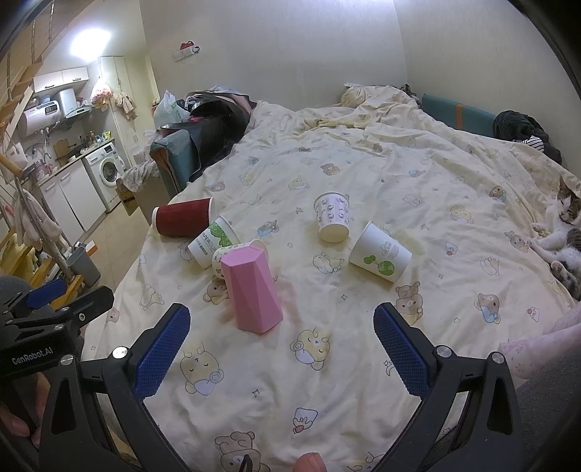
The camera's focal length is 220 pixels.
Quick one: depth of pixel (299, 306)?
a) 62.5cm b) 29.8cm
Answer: b
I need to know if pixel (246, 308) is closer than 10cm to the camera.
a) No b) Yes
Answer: a
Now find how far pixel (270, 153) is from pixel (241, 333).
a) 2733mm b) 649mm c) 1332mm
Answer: b
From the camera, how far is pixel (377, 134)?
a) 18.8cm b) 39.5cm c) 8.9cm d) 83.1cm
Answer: d
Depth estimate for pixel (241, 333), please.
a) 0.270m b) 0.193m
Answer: a
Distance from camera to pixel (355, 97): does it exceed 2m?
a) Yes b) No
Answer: b
